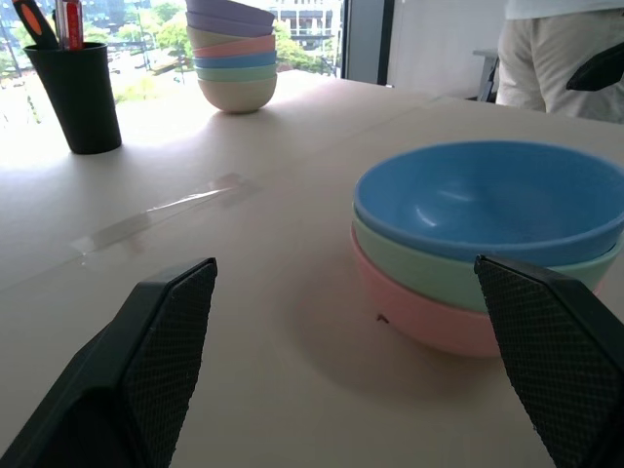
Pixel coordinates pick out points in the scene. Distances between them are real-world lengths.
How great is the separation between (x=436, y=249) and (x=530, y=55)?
0.994m

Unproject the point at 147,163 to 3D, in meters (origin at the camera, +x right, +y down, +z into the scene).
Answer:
(-0.194, -0.082, 0.454)

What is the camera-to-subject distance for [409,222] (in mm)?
256

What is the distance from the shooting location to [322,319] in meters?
0.230

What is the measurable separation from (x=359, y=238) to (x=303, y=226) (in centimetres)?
12.7

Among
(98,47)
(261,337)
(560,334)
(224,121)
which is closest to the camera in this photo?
(560,334)

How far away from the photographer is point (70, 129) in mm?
458

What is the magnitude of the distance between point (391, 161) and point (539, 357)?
0.189 metres

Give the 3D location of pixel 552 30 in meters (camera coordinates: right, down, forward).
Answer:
(0.559, -0.470, 0.886)

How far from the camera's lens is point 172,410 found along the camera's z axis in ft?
0.233

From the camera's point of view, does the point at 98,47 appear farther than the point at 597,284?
Yes

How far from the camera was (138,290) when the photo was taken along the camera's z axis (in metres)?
0.076

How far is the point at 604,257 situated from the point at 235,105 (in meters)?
0.541

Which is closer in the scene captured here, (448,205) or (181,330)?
(181,330)

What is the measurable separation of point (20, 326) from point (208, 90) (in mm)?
443

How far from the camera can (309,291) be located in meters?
0.252

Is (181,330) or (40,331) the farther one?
(40,331)

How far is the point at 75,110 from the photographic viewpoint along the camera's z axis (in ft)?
1.448

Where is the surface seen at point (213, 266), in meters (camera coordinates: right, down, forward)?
(-0.025, 0.009, 0.099)

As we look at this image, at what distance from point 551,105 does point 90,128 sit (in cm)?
96.6

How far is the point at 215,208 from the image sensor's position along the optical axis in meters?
0.357

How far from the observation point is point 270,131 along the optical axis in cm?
55.0

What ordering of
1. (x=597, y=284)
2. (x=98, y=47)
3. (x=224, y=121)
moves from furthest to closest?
(x=224, y=121) → (x=98, y=47) → (x=597, y=284)
